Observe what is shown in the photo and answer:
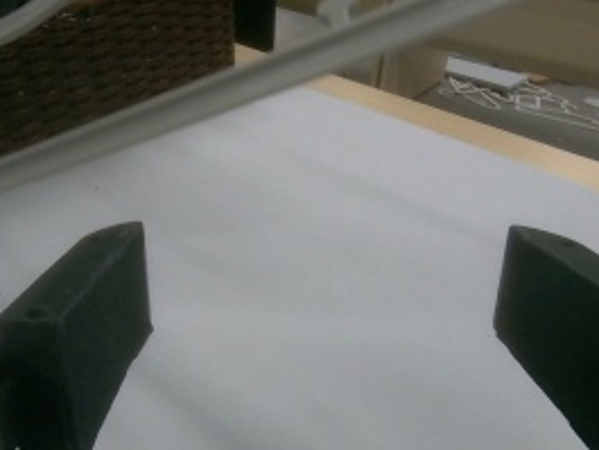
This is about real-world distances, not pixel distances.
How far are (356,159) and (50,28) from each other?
0.26 m

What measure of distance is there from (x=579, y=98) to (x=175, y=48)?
86.13 inches

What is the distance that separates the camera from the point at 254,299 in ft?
0.96

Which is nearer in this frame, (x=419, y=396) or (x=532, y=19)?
(x=419, y=396)

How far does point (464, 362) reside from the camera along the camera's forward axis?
26.4cm

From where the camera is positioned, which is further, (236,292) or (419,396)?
(236,292)

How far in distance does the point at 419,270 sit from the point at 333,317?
7.1cm

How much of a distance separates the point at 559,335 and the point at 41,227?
33.5cm

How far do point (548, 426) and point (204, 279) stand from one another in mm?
197

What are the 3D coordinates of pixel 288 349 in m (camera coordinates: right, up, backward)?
(-0.006, -0.067, -0.265)

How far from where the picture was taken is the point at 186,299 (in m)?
0.29

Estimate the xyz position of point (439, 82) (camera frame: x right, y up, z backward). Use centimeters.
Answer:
(61.8, 63.2, -219.4)

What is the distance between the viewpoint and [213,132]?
0.45 m

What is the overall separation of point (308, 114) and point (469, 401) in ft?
1.06

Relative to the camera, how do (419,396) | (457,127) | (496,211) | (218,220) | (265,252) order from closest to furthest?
1. (419,396)
2. (265,252)
3. (218,220)
4. (496,211)
5. (457,127)

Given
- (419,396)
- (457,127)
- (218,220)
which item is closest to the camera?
(419,396)

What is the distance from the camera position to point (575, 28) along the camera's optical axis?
1.39 meters

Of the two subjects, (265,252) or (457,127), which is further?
(457,127)

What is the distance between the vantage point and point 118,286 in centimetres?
8.4

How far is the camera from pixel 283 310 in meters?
0.29

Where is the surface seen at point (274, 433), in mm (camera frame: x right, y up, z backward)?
(-12, -96, -227)

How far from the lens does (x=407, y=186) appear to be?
15.52 inches

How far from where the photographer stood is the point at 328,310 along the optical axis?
28.8cm
